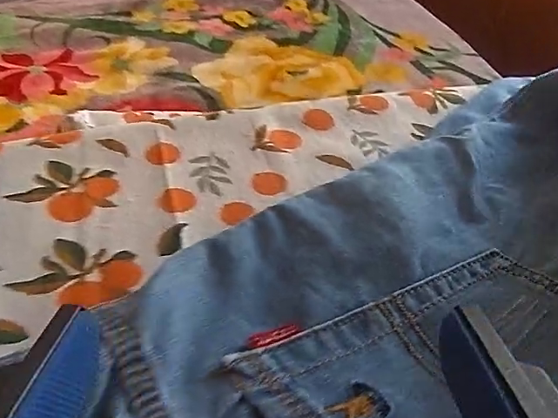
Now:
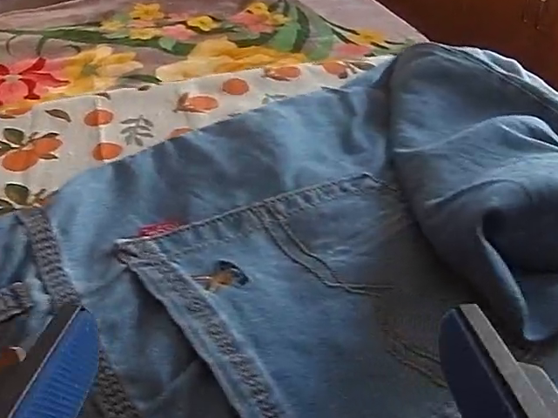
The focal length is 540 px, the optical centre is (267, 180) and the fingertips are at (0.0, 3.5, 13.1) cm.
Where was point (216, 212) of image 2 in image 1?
[338, 312]
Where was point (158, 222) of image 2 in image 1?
[271, 326]
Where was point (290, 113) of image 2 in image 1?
[406, 172]
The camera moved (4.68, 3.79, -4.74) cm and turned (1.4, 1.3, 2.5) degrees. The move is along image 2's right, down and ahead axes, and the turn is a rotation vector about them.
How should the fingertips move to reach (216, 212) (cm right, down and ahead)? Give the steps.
In image 1: (338, 312)
Lens distortion: small
Without the rotation = (338, 312) rotated by (-1.4, -1.3, -2.5) degrees = (332, 323)
Shift in x = 332 - 216 = 116 px
Pixels from centre = 332 - 267 = 65 px
Depth = (focal length × move right - pixels from centre × move ahead) / shift = (540 × 4.68 - 65 × (-4.74)) / 116 = (2527.2 - (-308.1)) / 116 = 2835.3 / 116 = 24.4 cm
Right of the camera = (x - centre x) × depth / focal length = (216 - 267) × 24.4 / 540 = -2.3 cm
Down from the camera = (y - centre y) × depth / focal length = (212 - 180) × 24.4 / 540 = 1.4 cm
Offset = (right, down, depth) - fingertips = (-2.3, 1.4, 24.4) - (0.0, 3.5, 13.1) = (-2.3, -2.1, 11.3) cm
Between the fingers? no
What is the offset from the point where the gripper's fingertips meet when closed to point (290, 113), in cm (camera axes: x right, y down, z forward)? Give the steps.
In image 1: (406, 172)
Lens distortion: small
Without the rotation = (406, 172) rotated by (-1.4, -1.3, -2.5) degrees = (393, 179)
Shift in x = 393 - 290 = 103 px
Pixels from centre = 393 - 267 = 126 px
Depth = (focal length × move right - pixels from centre × move ahead) / shift = (540 × 4.68 - 126 × (-4.74)) / 103 = (2527.2 - (-597.24)) / 103 = 3124.44 / 103 = 30.3 cm
Right of the camera = (x - centre x) × depth / focal length = (290 - 267) × 30.3 / 540 = 1.3 cm
Down from the camera = (y - centre y) × depth / focal length = (113 - 180) × 30.3 / 540 = -3.8 cm
Offset = (right, down, depth) - fingertips = (1.3, -3.8, 30.3) - (0.0, 3.5, 13.1) = (1.3, -7.3, 17.2) cm
Between the fingers? no
